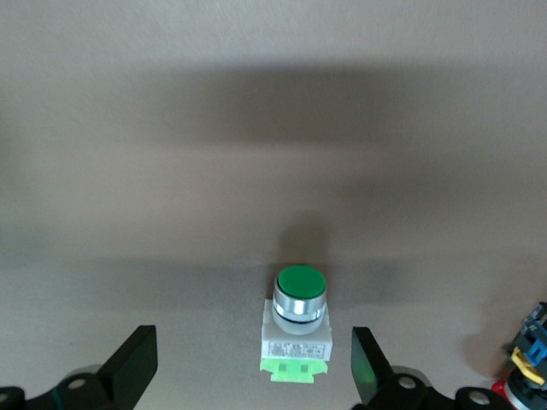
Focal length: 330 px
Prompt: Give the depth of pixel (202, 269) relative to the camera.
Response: 18.4 cm.

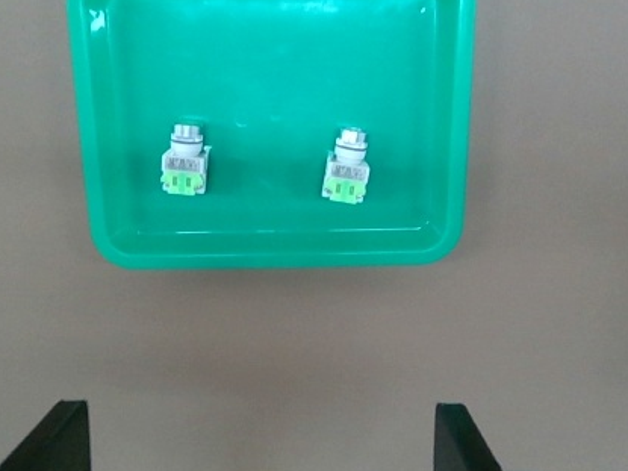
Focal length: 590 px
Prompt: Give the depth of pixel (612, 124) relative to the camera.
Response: 53.6 cm.

